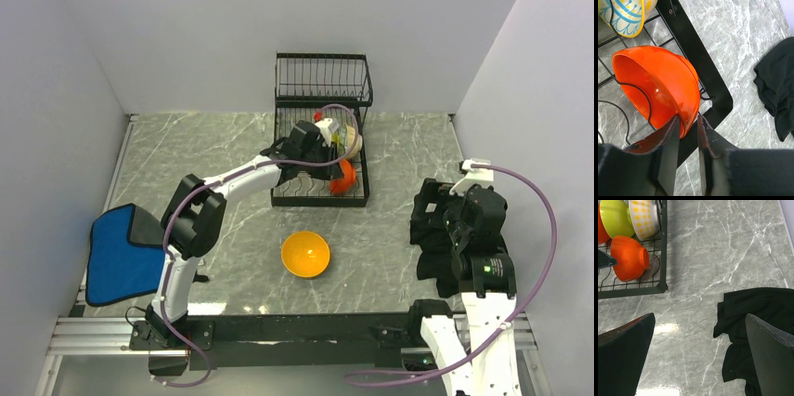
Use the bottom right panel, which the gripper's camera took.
Left or right of the claw is the cream patterned bowl seen at (644,216)?
Answer: left
Q: how far are the fingertips from the lime green bowl seen at (616,216) in mm? Just the number.
Answer: 390
What is the depth value of the cream patterned bowl seen at (644,216) in mm? Just the number.
Answer: 385
